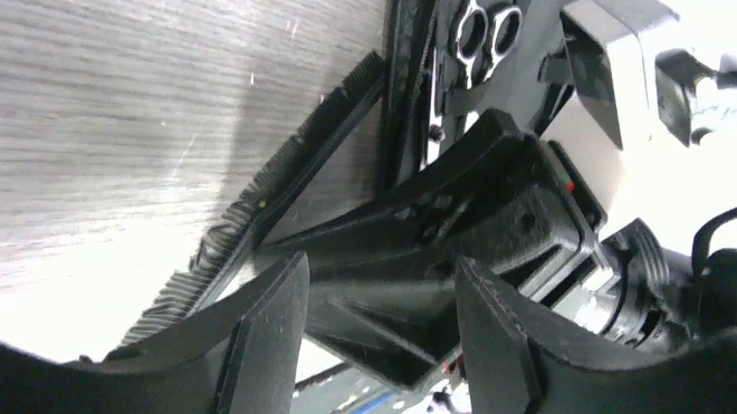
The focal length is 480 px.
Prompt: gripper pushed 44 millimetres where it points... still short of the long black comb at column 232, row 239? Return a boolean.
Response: false

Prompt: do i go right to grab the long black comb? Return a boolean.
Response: false

